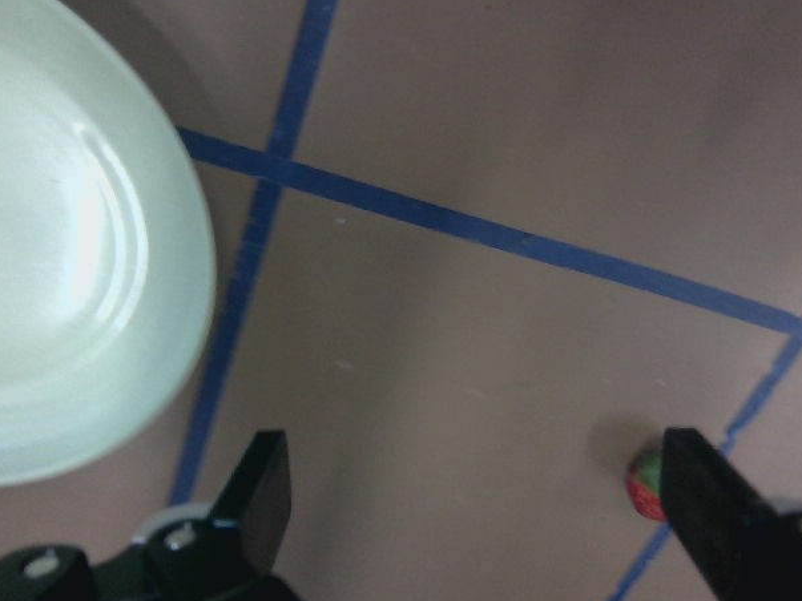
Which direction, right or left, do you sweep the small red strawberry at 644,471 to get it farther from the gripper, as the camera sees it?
right
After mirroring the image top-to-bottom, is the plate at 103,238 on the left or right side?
left
